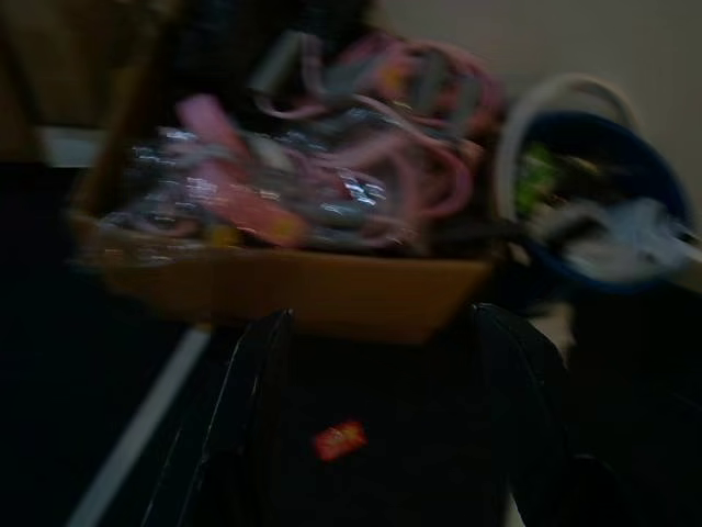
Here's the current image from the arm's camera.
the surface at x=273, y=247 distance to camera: 50.7 cm.
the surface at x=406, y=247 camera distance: 52.4 cm.
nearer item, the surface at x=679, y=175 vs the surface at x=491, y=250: The surface at x=491, y=250.
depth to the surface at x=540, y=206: 64.4 cm.
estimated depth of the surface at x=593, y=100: 68.7 cm.
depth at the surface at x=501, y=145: 60.0 cm.
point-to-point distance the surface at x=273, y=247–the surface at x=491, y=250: 26.7 cm.
